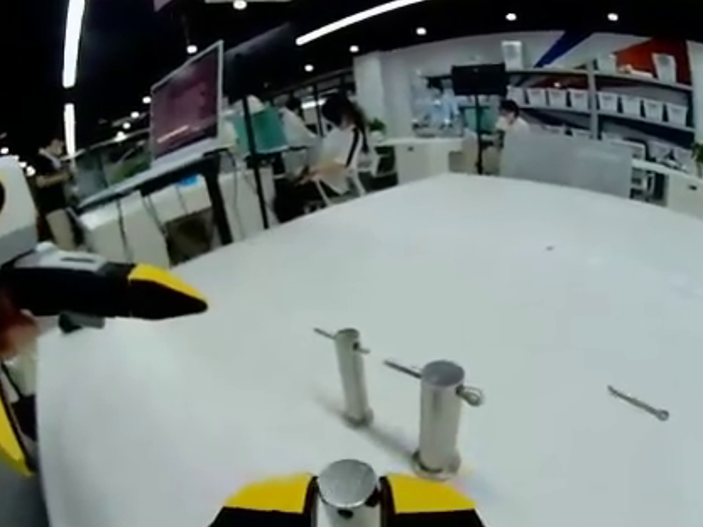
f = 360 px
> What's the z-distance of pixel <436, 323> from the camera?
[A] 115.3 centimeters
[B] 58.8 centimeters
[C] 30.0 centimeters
C
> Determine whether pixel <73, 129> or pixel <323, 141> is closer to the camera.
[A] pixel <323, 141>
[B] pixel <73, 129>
A
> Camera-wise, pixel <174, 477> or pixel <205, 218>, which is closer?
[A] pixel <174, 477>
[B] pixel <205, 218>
A
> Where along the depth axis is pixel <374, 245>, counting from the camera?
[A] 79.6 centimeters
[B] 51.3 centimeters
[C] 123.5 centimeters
B
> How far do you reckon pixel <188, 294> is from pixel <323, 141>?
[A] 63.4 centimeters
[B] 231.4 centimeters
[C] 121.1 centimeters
B
